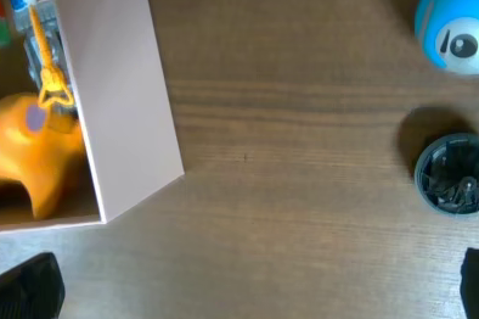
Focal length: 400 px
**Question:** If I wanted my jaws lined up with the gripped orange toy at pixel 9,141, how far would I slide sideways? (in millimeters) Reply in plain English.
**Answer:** Centering the tool tip on the gripped orange toy at pixel 9,141 calls for a sideways translation of 144 mm left.

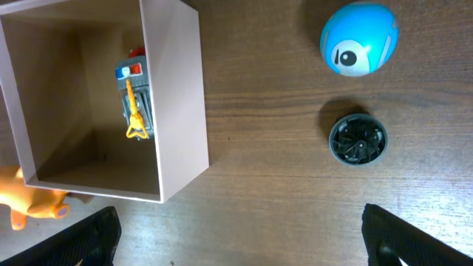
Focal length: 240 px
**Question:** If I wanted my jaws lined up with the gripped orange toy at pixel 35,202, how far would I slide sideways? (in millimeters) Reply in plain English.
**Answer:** Centering the tool tip on the gripped orange toy at pixel 35,202 calls for a sideways translation of 290 mm left.

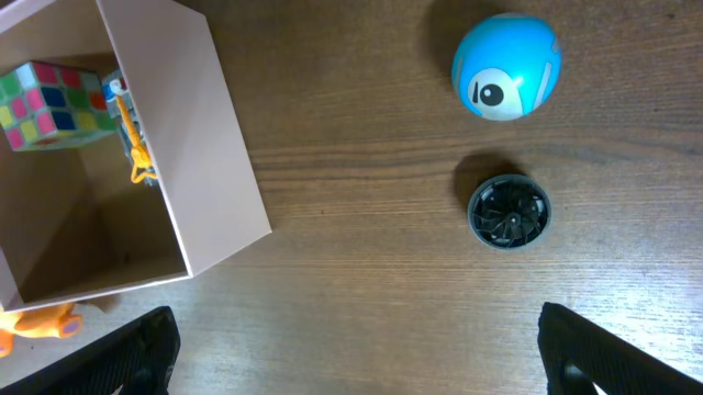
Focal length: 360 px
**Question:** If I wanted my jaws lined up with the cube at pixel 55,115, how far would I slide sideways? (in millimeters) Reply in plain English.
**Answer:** Centering the tool tip on the cube at pixel 55,115 calls for a sideways translation of 235 mm left.

